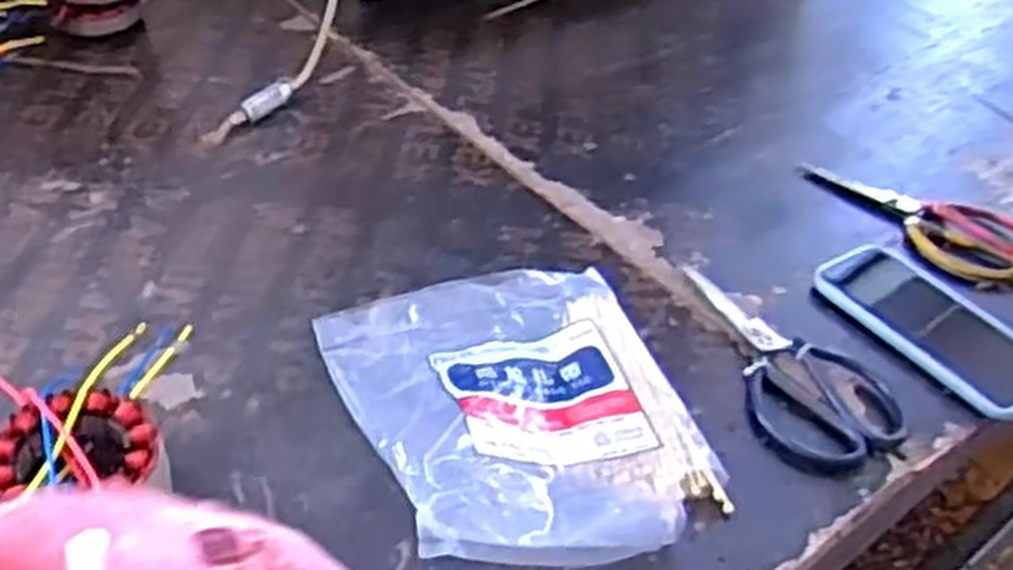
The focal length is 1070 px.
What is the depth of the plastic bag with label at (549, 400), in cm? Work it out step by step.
Opposite edges: (455, 281), (599, 566)
Physical size: about 19.4 cm
Apparent size = sqrt((599 - 455)^2 + (566 - 281)^2) = 319 px
Depth = focal length * physical size / apparent size = 1070 * 19.4 / 319 = 65.1 cm
